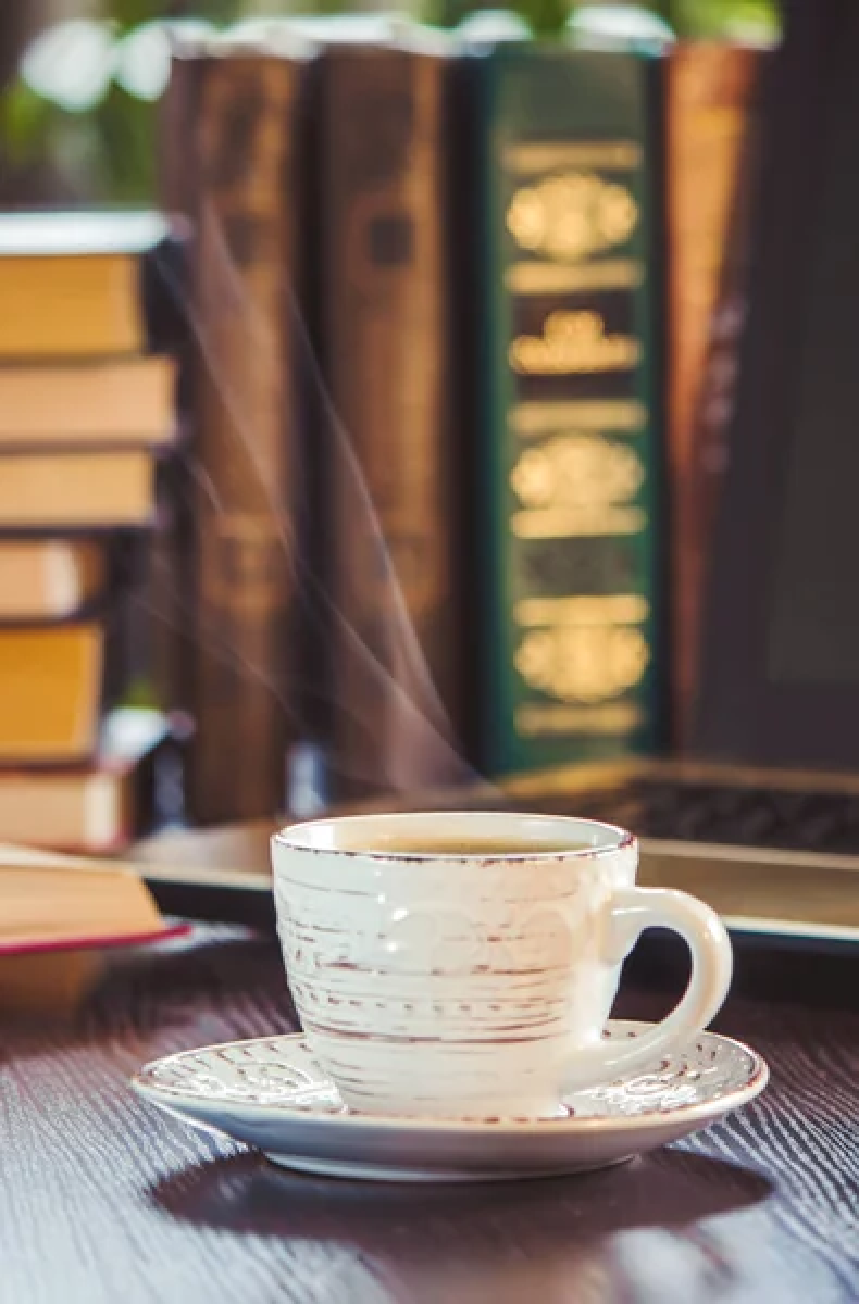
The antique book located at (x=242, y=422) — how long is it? 27.8 centimetres.
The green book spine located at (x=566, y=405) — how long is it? 25.3 centimetres.
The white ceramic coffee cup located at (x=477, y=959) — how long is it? 9.7 centimetres.
